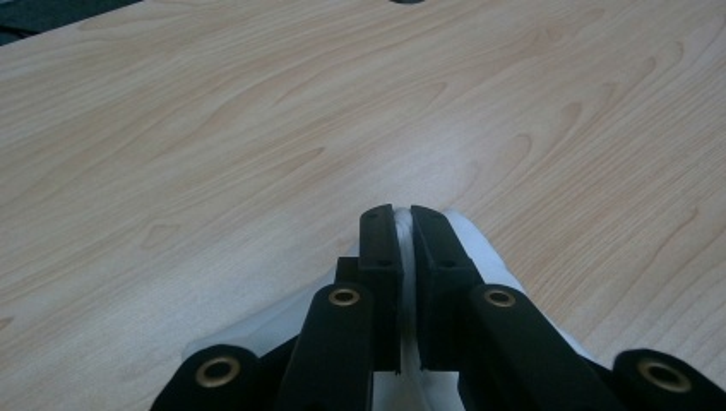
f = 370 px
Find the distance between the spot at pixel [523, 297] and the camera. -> 70 millimetres
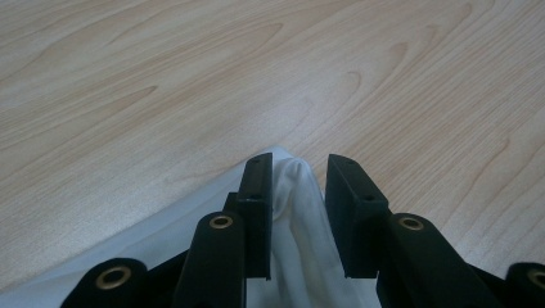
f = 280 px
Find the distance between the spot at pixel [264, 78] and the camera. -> 178 millimetres
